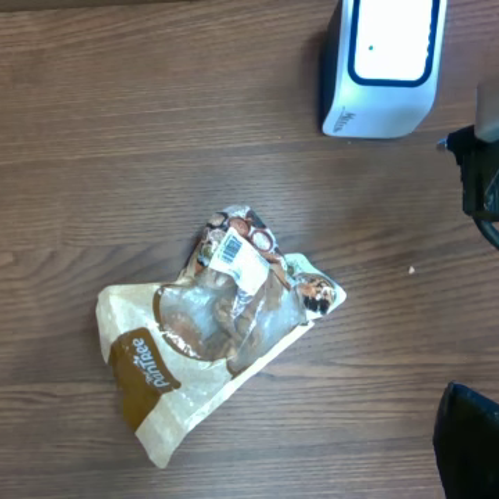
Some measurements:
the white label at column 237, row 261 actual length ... 4.6cm
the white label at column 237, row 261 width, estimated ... 3.0cm
